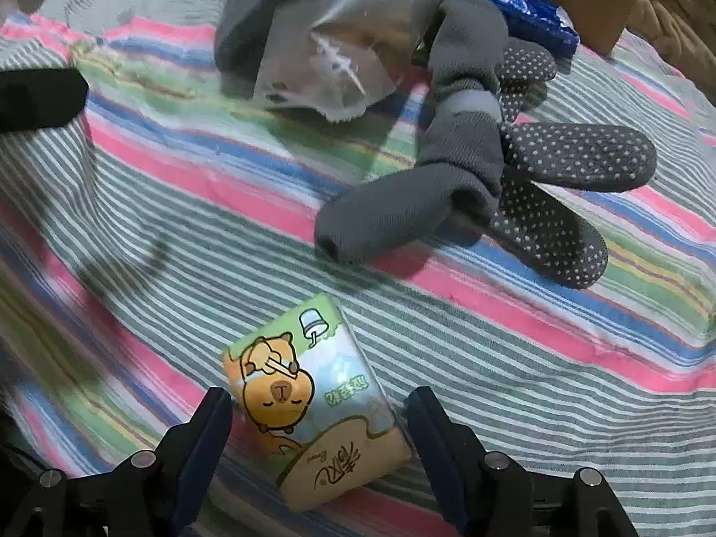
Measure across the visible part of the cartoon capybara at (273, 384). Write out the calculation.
True size: about 3.1 cm
Opposite edges: (254, 341), (293, 427)
Size in pixels = sqrt((293 - 254)^2 + (427 - 341)^2) = 94 px
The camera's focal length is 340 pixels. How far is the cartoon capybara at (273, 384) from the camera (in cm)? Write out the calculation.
Distance from the camera = focal length * true size / size in pixels = 340 * 3.1 / 94 = 11.2 cm
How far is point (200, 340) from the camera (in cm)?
11.6
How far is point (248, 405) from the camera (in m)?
0.108
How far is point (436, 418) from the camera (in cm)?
9.0
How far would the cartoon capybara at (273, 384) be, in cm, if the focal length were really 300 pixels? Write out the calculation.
Distance from the camera = focal length * true size / size in pixels = 300 * 3.1 / 94 = 9.9 cm
